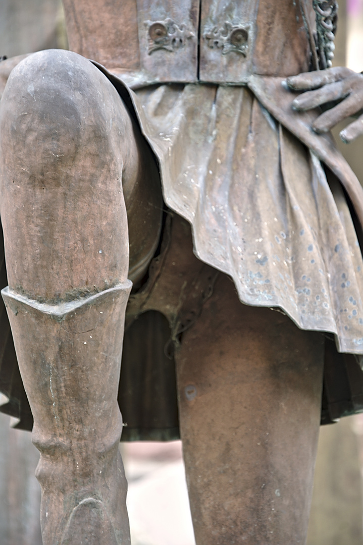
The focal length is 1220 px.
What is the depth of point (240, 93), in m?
1.833
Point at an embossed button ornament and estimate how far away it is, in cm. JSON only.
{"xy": [166, 35], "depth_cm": 182.1}
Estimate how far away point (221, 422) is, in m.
1.812
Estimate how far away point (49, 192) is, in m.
1.495
